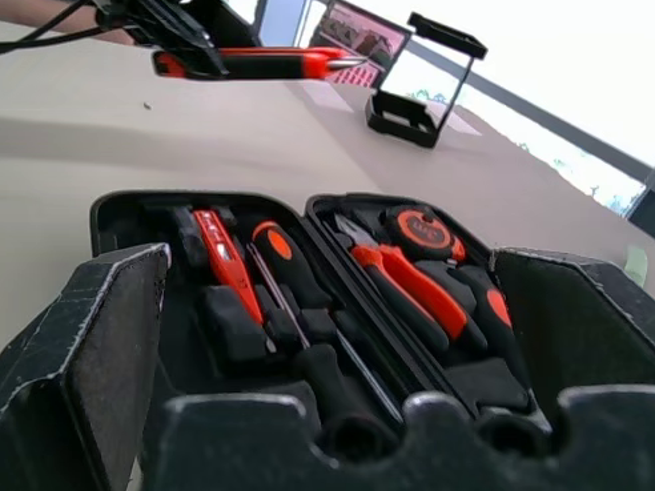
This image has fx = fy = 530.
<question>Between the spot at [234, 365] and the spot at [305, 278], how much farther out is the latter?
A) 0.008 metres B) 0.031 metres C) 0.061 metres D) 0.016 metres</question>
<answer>C</answer>
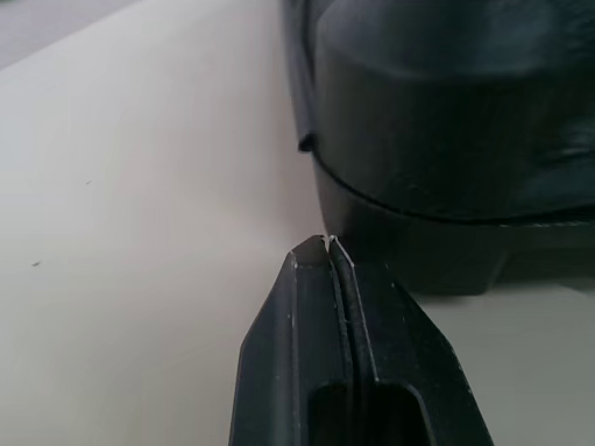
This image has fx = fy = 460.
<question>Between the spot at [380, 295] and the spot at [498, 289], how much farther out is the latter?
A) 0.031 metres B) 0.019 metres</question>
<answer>A</answer>
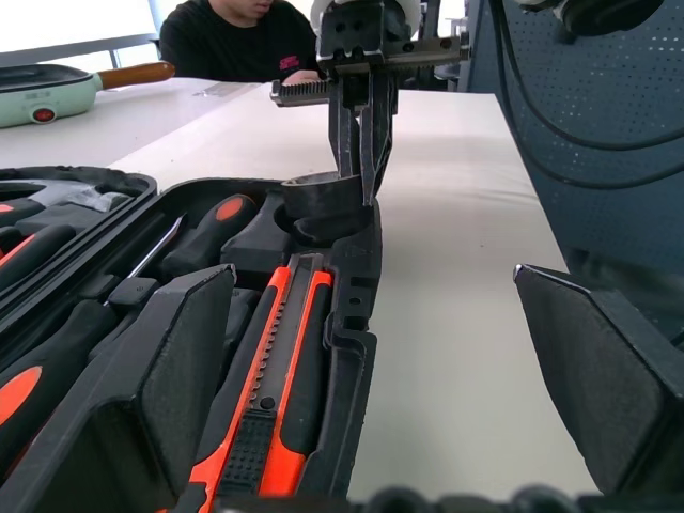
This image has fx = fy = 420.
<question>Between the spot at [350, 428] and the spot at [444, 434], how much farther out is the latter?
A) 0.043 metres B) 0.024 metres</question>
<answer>B</answer>
